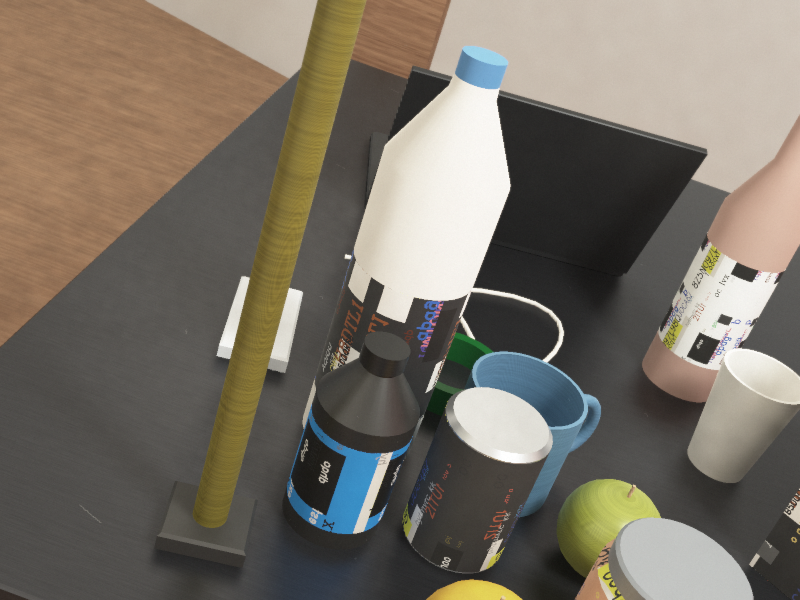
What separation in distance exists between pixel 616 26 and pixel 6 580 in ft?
9.531

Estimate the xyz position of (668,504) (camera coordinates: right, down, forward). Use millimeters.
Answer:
(219, 167, 813)

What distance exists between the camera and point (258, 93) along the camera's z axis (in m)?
3.683

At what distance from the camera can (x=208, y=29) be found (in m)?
4.048

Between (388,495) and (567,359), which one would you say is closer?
(388,495)

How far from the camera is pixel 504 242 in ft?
3.677

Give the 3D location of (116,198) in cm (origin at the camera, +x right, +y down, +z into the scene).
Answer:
(-78.2, -28.0, 275.3)

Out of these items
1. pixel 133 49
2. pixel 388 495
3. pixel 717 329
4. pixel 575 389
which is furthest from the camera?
pixel 133 49

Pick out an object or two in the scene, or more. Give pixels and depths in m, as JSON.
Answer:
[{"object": "cup", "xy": [743, 414], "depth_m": 0.819}]

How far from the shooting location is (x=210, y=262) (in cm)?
92.4

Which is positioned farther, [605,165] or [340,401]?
[605,165]

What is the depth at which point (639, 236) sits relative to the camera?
1093 millimetres

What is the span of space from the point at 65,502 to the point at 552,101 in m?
2.901

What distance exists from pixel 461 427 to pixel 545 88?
284.4 centimetres

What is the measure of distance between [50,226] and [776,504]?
2.108m

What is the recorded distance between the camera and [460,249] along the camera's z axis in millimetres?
650

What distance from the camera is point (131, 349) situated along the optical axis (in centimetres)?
78.4

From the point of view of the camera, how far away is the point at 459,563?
671 mm
